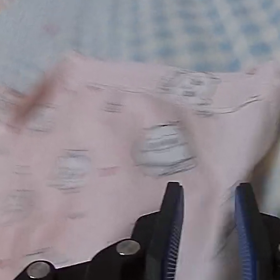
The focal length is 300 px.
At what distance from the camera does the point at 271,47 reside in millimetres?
173

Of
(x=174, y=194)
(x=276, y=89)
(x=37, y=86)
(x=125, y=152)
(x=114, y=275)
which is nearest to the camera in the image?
(x=114, y=275)

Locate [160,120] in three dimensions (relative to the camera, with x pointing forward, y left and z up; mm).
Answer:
(190, -13, 12)

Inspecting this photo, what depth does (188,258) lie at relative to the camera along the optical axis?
13.7 centimetres

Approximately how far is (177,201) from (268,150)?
6.7cm

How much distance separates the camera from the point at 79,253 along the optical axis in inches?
7.05

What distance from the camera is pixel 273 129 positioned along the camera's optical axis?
14.2 cm

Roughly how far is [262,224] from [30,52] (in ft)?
1.27

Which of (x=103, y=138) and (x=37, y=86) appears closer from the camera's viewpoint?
(x=103, y=138)

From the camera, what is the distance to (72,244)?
186 millimetres

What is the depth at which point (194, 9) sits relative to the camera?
0.24 meters

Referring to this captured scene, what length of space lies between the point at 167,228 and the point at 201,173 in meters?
0.07

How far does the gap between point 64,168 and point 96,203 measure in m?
0.05

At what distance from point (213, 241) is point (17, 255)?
165 millimetres

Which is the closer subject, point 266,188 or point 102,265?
point 102,265

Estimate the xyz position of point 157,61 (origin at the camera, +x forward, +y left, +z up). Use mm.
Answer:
(231, -13, 63)

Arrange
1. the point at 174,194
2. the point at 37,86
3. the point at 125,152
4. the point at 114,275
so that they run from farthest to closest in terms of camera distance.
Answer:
the point at 37,86
the point at 125,152
the point at 174,194
the point at 114,275

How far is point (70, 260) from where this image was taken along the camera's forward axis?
18.1 cm

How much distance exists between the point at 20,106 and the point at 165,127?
205 mm

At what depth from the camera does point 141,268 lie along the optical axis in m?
0.08

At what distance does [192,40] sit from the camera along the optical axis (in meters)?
0.22

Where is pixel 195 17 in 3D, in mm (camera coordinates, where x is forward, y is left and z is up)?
(237, -45, 105)
